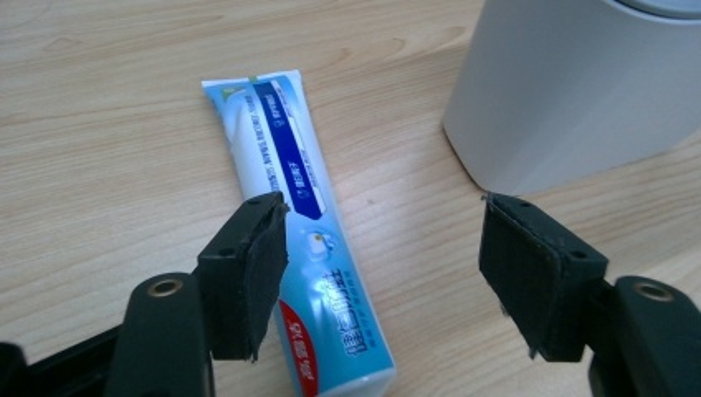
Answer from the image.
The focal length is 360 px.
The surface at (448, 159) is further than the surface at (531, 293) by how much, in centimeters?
About 12.8 centimeters

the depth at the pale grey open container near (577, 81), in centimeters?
About 12.5 centimeters

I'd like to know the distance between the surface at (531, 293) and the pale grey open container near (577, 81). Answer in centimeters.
About 8.7 centimeters

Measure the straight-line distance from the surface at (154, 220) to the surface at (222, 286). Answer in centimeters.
About 12.8 centimeters

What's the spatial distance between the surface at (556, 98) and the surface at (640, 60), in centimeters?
About 2.6 centimeters

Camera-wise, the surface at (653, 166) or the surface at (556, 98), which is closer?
The surface at (556, 98)

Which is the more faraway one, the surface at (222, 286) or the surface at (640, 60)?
The surface at (640, 60)

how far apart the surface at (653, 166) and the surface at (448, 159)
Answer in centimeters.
About 12.8 centimeters

